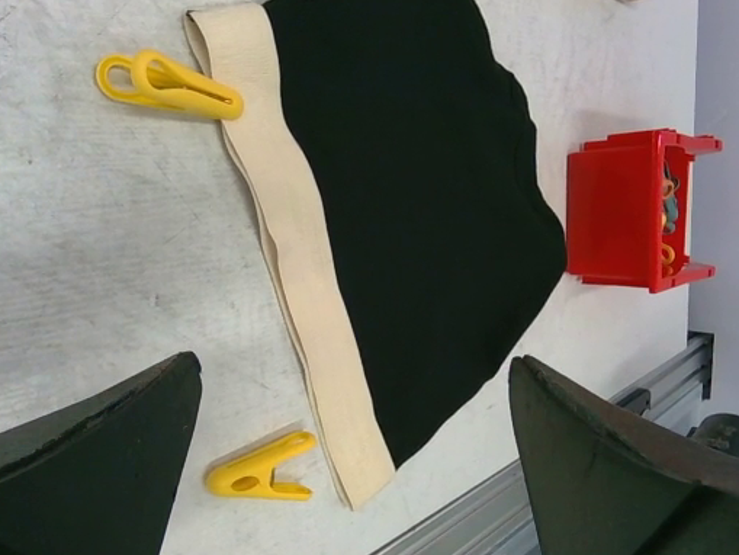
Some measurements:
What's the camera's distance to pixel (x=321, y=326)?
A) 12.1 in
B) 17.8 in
A) 12.1 in
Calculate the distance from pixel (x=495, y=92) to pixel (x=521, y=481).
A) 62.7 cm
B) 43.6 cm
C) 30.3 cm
C) 30.3 cm
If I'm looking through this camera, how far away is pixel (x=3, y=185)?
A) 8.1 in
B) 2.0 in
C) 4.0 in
A) 8.1 in
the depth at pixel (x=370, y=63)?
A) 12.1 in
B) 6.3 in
A) 12.1 in
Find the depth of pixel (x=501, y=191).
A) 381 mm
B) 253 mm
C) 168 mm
A) 381 mm
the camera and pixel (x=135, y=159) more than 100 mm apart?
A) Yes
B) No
A) Yes
